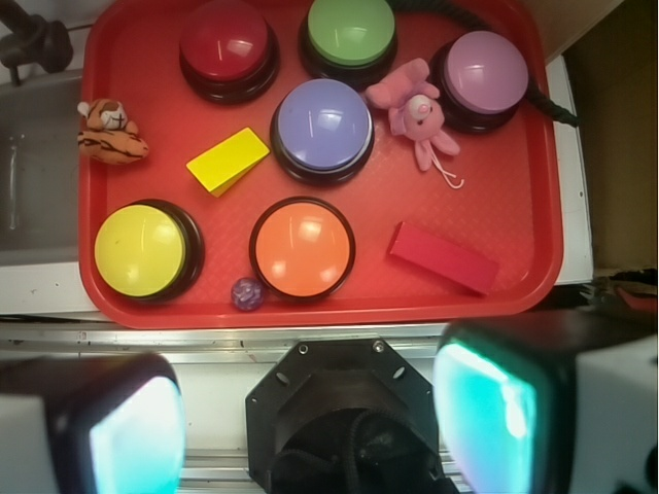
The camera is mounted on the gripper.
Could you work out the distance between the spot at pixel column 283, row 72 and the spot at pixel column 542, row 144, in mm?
It comes to 243 mm.
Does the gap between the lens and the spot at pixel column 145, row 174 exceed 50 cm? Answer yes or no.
no
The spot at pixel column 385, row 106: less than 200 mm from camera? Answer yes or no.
no
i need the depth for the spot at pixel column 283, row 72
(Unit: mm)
299 mm or so.
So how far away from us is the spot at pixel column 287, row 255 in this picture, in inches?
Roughly 10.4 in from the viewpoint.
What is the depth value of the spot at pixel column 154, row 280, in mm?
259 mm or so.
